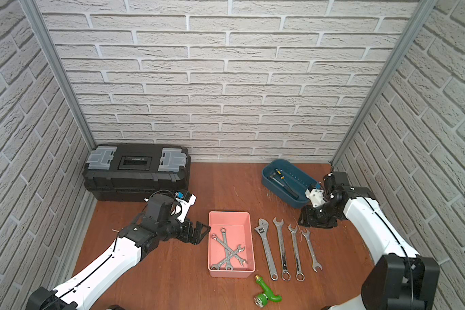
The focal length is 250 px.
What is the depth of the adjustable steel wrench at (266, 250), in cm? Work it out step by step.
Endpoints: (259, 219), (272, 280)
True span ~ 23.7 cm
Span in pixels = sqrt((272 - 259)**2 + (280 - 219)**2) = 62 px
Distance from the camera = focal length * true span / span in pixels = 250 * 23.7 / 62 = 95.6 cm
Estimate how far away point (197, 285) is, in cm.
85.1
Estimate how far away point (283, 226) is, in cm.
99.9
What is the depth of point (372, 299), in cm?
47.1
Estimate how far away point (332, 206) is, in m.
0.65
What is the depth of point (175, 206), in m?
0.67
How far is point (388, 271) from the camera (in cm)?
43.3
